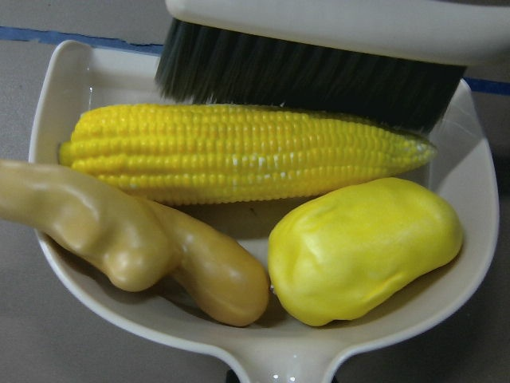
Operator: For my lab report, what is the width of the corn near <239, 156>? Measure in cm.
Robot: 4.5
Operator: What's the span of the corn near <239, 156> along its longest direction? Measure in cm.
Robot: 18.6
